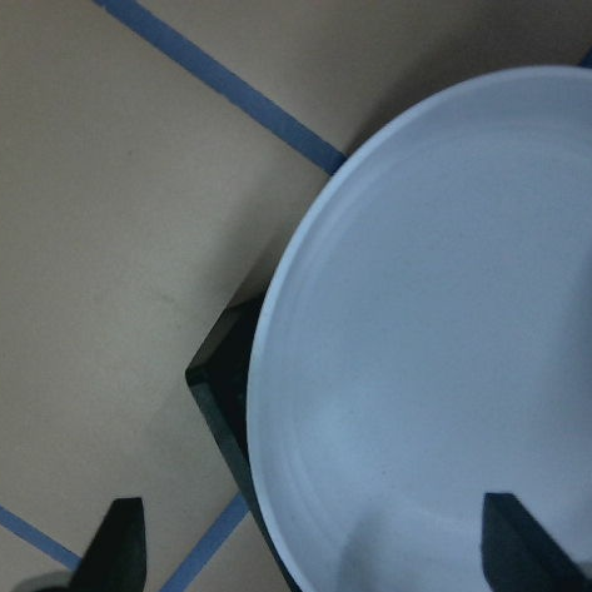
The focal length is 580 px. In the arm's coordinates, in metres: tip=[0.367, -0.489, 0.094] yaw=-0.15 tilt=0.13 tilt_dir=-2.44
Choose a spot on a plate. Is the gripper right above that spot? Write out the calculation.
Plate: pixel (457, 344)
Spot straight below the gripper: (311, 453)
Offset right in the picture: about 0.052 m
Offset up in the picture: about 0.028 m
Picture right, in the arm's axes = (cos(yaw), sin(yaw)) = (cos(-0.15), sin(-0.15)) = (0.989, -0.149)
Picture up, in the arm's axes = (-sin(yaw), cos(yaw)) = (0.149, 0.989)
Move = offset right * picture right + offset up * picture up = 0.052 * (0.989, -0.149) + 0.028 * (0.149, 0.989) = (0.056, 0.020) m
New position = tip + move = (0.367, -0.489) + (0.056, 0.020) = (0.423, -0.469) m
Length of the move = sqrt(0.056^2 + 0.020^2) = 0.059 m
Lined up (within 0.02 m)? 0.059 >= 0.02, so no
